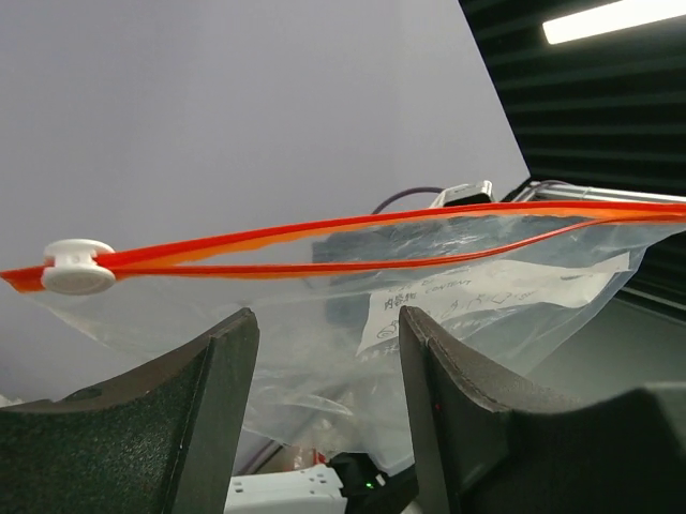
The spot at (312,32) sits 664 mm from the camera.
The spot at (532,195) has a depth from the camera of 905 mm.
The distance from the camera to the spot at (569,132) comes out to 2246 mm.
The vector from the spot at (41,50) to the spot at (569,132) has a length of 2378 mm.
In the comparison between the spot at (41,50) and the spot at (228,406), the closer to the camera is the spot at (228,406).
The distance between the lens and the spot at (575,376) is 2536 mm.
